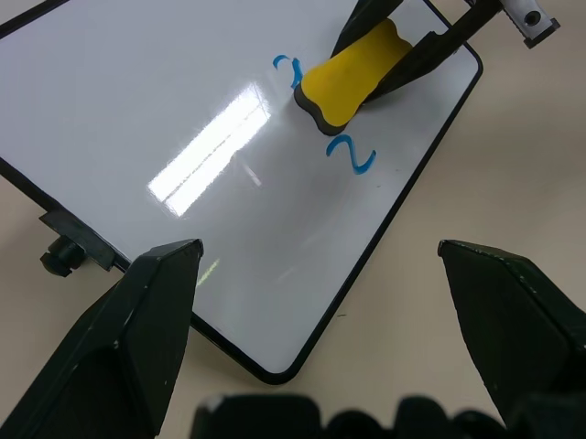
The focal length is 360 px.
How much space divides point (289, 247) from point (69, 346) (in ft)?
0.437

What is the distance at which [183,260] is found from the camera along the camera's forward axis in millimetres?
90

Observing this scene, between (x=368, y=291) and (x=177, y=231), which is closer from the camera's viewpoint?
(x=177, y=231)

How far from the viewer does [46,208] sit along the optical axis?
0.489 ft

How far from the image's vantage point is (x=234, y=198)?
0.181 m

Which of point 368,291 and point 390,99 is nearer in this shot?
point 368,291

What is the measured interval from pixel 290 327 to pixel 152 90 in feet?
0.445

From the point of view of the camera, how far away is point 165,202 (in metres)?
0.168

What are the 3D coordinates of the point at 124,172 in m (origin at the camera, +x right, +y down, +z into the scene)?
(-0.076, -0.022, 0.164)

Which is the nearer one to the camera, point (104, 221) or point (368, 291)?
point (104, 221)

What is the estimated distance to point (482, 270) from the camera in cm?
8.2

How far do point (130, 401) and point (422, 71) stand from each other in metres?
0.190

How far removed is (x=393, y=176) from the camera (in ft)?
0.733

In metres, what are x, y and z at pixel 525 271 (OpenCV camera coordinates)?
(0.047, 0.010, 0.072)

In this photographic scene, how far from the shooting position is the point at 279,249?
0.606 ft

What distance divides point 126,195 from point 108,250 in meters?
0.026

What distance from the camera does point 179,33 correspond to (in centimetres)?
18.9

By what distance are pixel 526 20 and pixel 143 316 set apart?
194 millimetres

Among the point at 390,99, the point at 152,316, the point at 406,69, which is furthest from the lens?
the point at 390,99

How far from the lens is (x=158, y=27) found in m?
0.186

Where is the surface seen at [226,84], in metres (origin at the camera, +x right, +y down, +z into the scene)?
(-0.035, -0.074, 0.193)

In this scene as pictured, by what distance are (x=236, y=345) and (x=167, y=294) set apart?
100mm

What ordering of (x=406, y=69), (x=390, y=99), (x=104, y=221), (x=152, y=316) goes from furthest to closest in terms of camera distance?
(x=390, y=99)
(x=406, y=69)
(x=104, y=221)
(x=152, y=316)
